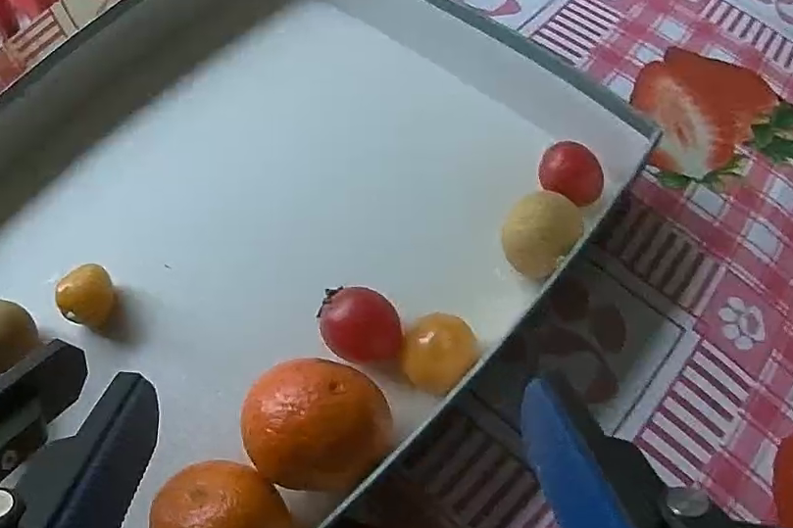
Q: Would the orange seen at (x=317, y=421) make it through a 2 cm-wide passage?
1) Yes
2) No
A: 2) No
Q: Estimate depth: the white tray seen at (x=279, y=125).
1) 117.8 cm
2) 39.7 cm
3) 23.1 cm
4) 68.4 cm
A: 3) 23.1 cm
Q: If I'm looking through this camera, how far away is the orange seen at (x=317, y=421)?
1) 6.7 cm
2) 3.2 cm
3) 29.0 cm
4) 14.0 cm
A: 4) 14.0 cm
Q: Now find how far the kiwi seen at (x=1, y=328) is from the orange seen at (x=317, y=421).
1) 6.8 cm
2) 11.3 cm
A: 2) 11.3 cm
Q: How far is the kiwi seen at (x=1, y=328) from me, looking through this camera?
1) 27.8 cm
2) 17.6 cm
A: 2) 17.6 cm
